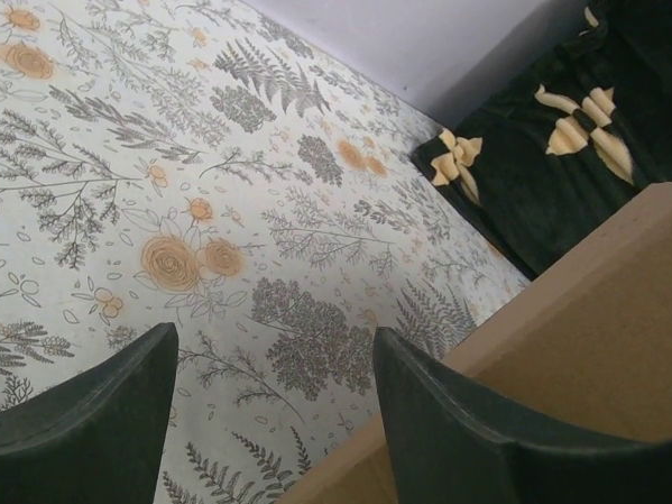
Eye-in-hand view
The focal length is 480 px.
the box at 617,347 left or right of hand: right
